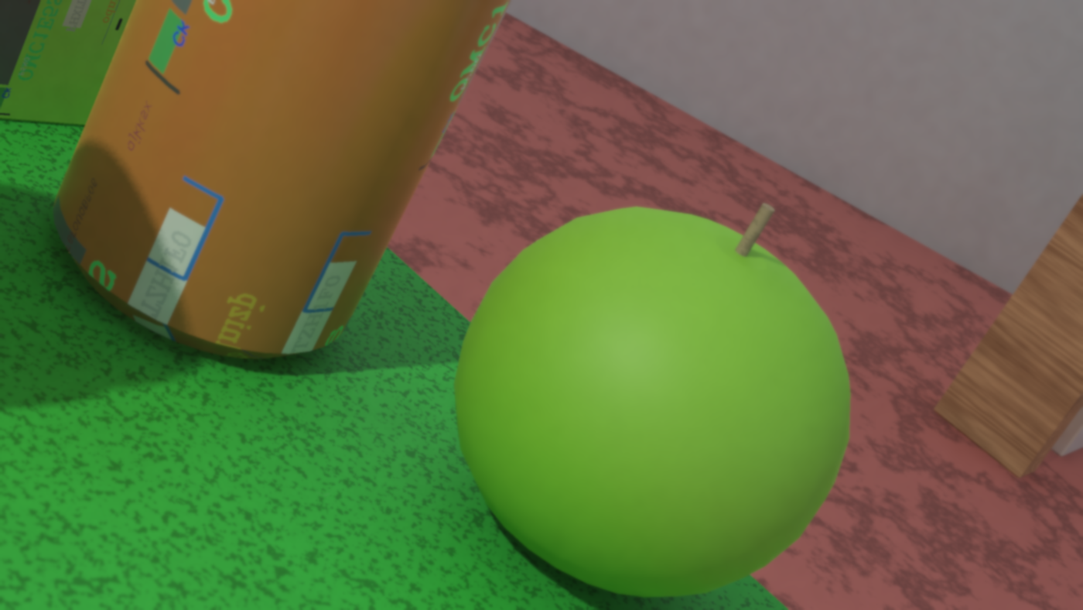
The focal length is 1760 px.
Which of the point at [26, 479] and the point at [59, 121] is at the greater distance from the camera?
The point at [59, 121].
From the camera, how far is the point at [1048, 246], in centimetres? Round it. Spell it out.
Two hundred fifty-five centimetres.
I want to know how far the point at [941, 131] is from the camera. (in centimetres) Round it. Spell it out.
Three hundred thirty-one centimetres.
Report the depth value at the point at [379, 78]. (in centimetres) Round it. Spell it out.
Thirty-two centimetres.
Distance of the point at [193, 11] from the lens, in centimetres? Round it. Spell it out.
Thirty-one centimetres.
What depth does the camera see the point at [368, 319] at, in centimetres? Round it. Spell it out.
Thirty-nine centimetres.
